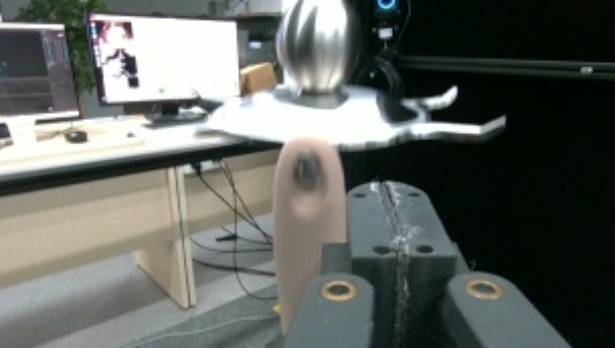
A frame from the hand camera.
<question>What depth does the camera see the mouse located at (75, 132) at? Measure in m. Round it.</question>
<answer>The estimated depth of the mouse located at (75, 132) from the camera is 1.5 m.</answer>
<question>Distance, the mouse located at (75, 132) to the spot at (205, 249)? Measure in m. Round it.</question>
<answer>A string stretched from the mouse located at (75, 132) to the spot at (205, 249) would measure 0.9 m.</answer>
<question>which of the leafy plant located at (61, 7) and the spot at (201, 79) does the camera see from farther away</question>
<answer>Measured from the camera, the farther of the leafy plant located at (61, 7) and the spot at (201, 79) is the leafy plant located at (61, 7).</answer>
